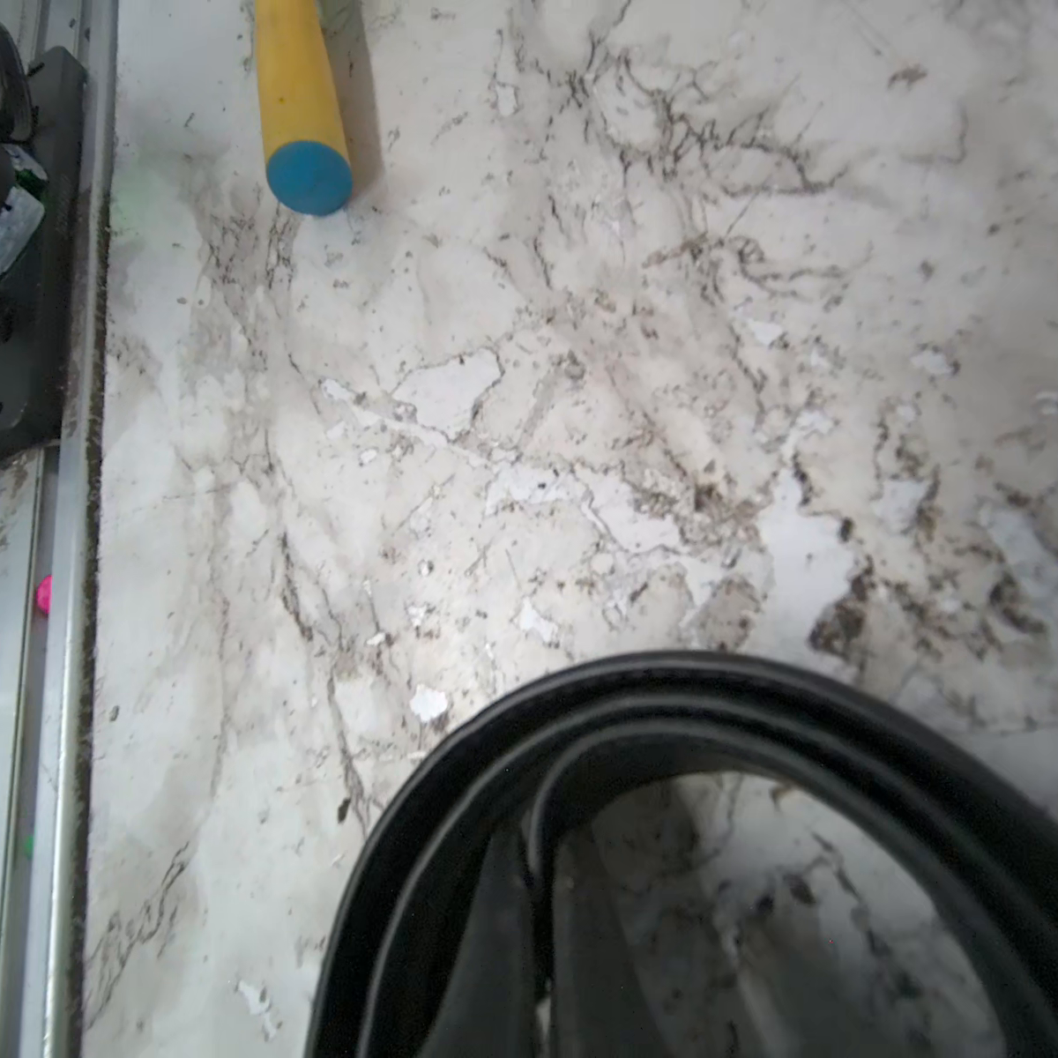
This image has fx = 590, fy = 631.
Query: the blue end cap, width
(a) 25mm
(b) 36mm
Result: (a) 25mm
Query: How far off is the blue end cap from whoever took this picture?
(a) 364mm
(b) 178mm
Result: (b) 178mm
